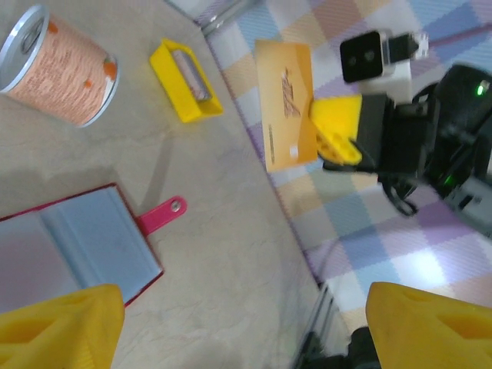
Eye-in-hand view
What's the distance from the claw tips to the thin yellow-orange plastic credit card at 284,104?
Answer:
approx. 15.0 cm
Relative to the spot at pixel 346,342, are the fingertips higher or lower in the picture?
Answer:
higher
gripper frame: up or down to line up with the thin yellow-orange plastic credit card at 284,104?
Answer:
up
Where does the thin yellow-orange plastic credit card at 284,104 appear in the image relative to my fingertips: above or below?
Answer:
above
